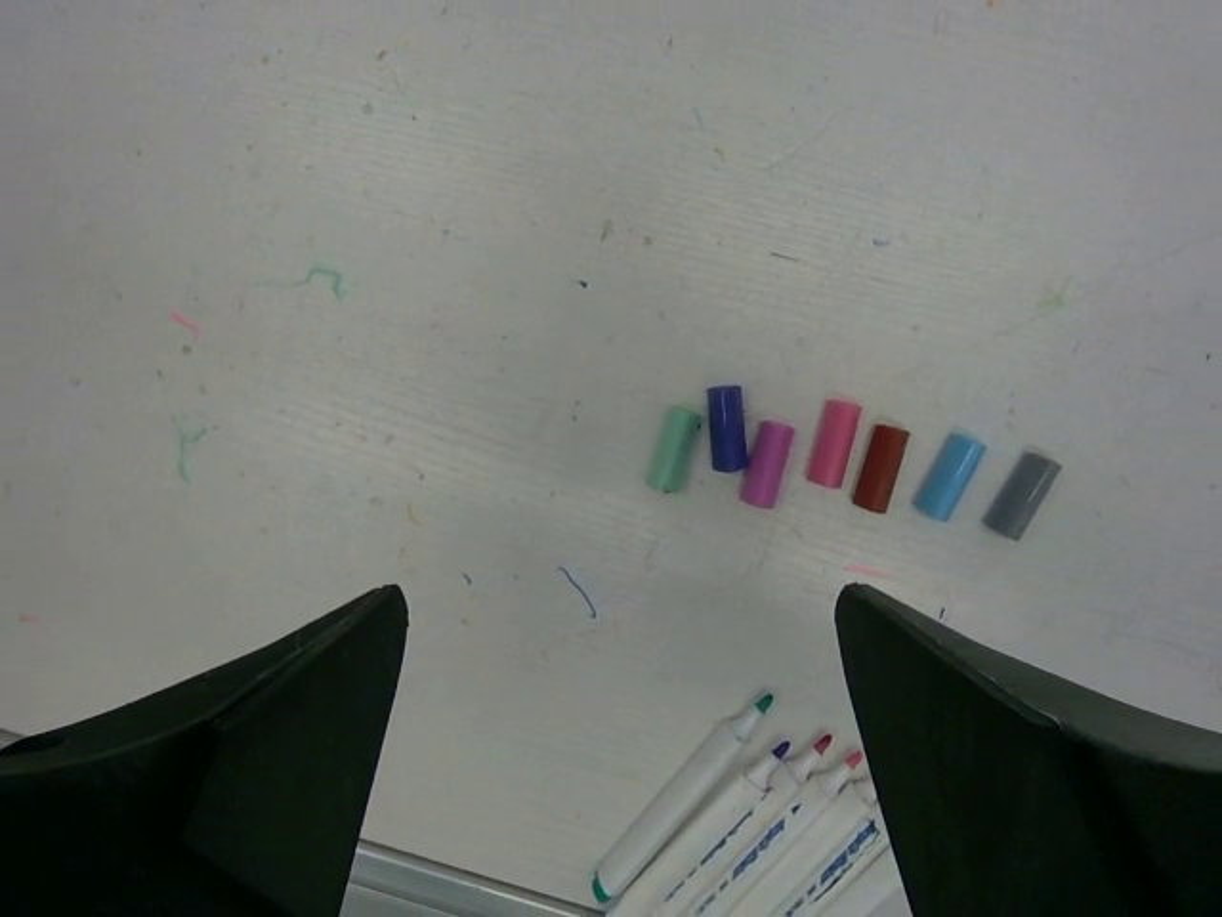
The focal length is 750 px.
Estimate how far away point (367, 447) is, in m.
0.289
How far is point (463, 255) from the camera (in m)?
0.272
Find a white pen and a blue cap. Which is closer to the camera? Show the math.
White pen: pixel (718, 749), depth ≈ 29.5 cm
Blue cap: pixel (957, 463), depth ≈ 25.9 cm
Comparison: 25.9 < 29.5
Answer: blue cap
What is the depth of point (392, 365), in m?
0.282
